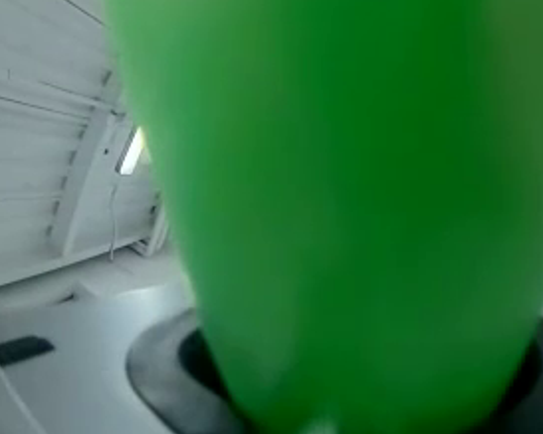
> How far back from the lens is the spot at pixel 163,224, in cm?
About 384.7 centimeters.
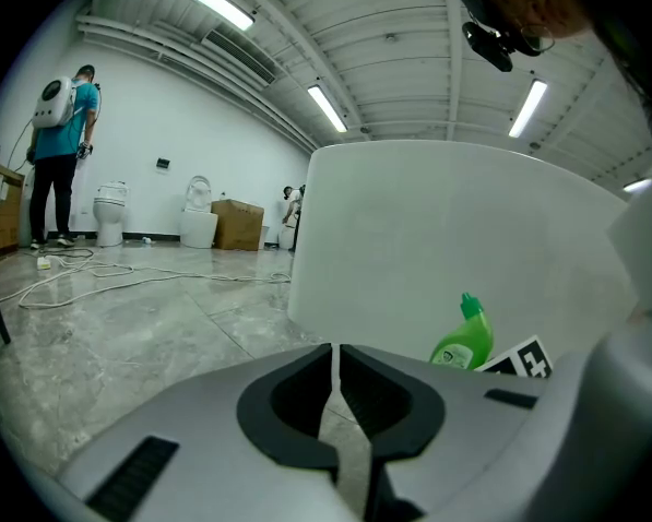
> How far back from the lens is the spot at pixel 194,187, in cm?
About 187.4 centimeters.
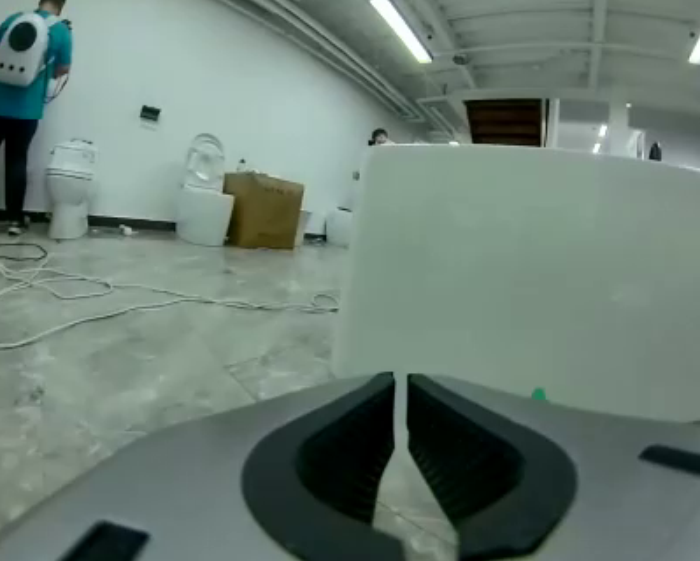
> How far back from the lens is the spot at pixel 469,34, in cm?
About 217.1 centimeters.
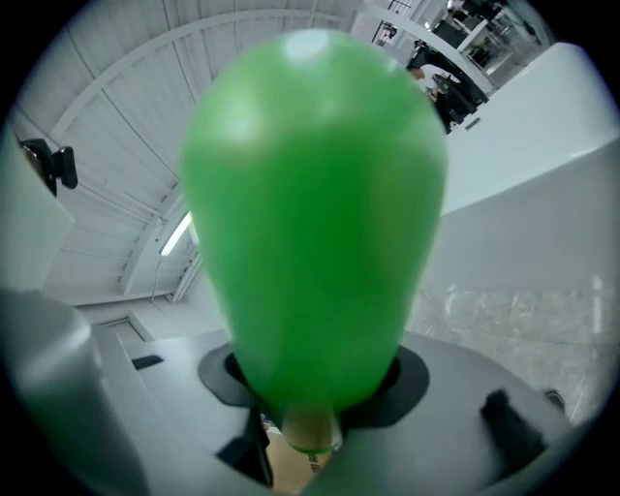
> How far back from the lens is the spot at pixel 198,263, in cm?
About 261.5 centimeters.
